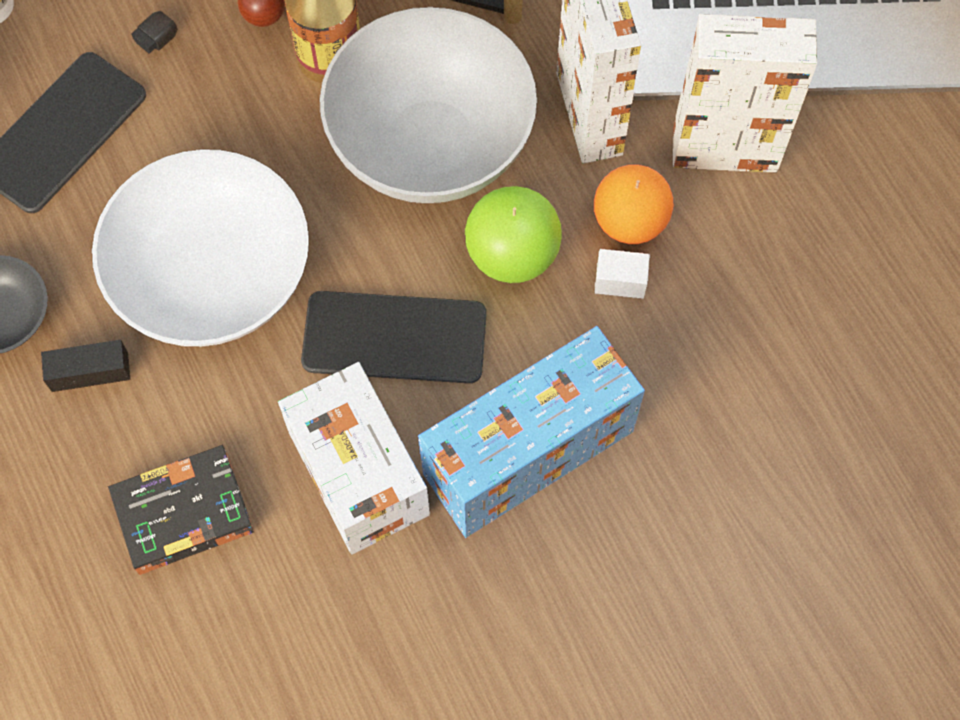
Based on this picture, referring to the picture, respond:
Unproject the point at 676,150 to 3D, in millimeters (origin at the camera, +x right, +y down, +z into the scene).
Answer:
(170, -181, 1352)

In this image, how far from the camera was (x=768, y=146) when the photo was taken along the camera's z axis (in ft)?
4.37

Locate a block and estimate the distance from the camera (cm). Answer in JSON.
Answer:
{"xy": [85, 365], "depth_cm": 127.8}

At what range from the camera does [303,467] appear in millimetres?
1275

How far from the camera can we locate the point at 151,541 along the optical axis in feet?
4.02

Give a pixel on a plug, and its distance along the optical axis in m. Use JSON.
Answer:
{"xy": [155, 32], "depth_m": 1.404}

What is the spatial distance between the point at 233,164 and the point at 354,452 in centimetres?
29.8

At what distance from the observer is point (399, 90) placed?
1394mm

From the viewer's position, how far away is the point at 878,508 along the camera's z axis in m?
1.26

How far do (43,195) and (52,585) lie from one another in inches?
13.57

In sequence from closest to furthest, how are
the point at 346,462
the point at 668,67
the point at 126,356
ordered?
the point at 346,462
the point at 126,356
the point at 668,67

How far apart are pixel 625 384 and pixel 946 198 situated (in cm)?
37.7

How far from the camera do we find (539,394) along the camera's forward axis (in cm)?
119.1

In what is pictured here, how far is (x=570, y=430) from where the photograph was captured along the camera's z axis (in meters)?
1.18

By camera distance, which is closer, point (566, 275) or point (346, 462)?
point (346, 462)

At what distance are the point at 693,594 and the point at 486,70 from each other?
49.2cm

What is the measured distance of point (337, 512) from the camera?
3.874ft

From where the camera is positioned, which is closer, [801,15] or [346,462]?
[346,462]

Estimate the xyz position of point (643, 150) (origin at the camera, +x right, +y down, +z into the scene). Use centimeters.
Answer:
(14.5, -18.5, 138.2)
